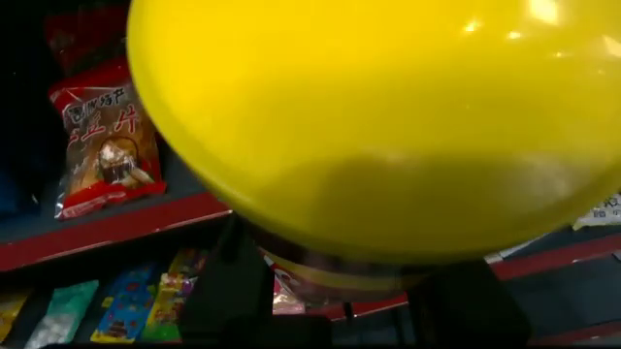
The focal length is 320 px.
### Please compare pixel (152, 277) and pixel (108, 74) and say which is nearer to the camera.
It's pixel (108, 74).

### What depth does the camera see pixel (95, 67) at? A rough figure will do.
Close to 0.55 meters.

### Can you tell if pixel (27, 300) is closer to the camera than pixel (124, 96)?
Nope.

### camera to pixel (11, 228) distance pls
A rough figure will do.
Maybe 0.51 meters.

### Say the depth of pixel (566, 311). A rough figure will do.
0.96 meters, roughly.

